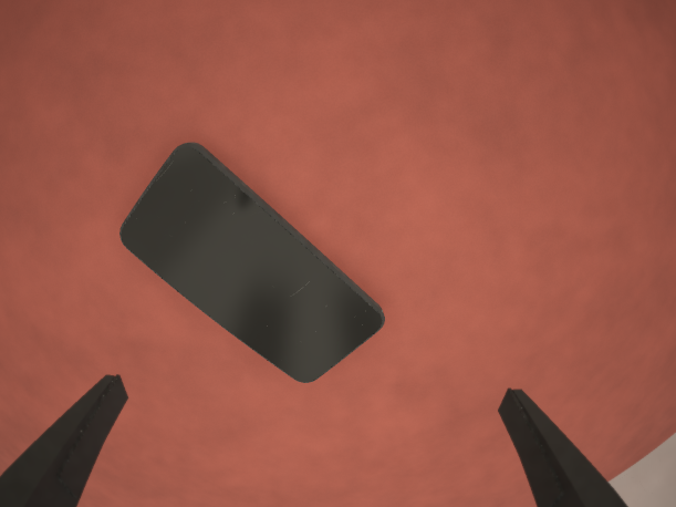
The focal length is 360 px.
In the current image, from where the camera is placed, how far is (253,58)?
0.148 meters

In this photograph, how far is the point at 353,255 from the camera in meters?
0.189

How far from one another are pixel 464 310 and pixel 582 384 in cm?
16.5

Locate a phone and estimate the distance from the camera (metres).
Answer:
(247,266), 0.179 metres

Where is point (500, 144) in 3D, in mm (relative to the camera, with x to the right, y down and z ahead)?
(87, -58, 171)

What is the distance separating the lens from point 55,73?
13.6 cm

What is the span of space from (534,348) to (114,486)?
0.428 m

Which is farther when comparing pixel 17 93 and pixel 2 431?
pixel 2 431

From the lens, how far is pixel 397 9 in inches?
5.62

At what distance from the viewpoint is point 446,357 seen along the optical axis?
0.220 metres

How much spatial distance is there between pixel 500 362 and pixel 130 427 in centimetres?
29.5

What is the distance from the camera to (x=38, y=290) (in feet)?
0.600

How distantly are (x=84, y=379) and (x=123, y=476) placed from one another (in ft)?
0.461

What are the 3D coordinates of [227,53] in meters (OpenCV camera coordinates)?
(-0.051, -0.096, 0.146)

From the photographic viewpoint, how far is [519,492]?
314 millimetres

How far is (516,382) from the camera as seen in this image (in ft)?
0.776

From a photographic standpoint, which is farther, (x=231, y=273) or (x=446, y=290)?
(x=446, y=290)
